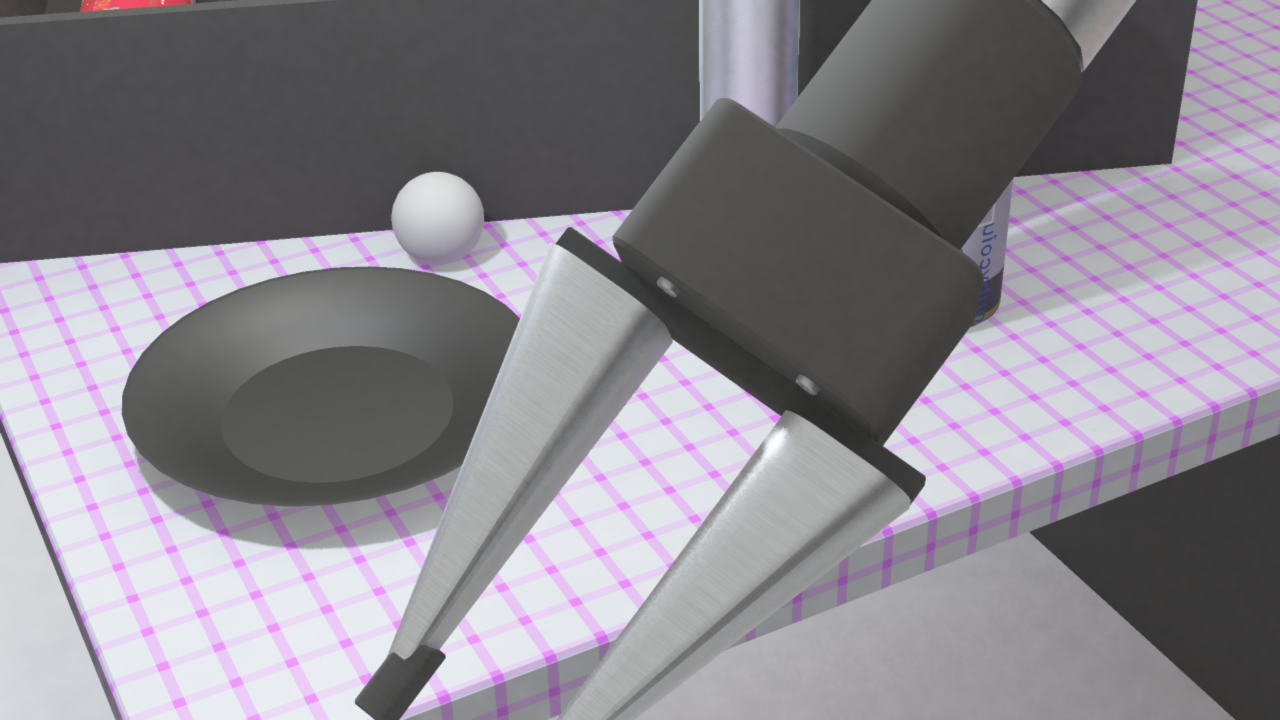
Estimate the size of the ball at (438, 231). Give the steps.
Actual size ≈ 4.2 cm
Edge pixels: (438, 172), (438, 264)
Apparent size = 264 − 172 = 92 px
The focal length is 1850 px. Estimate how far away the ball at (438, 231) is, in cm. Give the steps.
Depth = focal length × actual size ÷ apparent size = 1850 × 4.2 ÷ 92 = 84.5 cm
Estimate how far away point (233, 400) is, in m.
0.772
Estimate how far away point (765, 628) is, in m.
0.693
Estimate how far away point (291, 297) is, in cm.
81.2
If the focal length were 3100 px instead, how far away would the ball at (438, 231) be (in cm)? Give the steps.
Depth = focal length × actual size ÷ apparent size = 3100 × 4.2 ÷ 92 = 141.5 cm
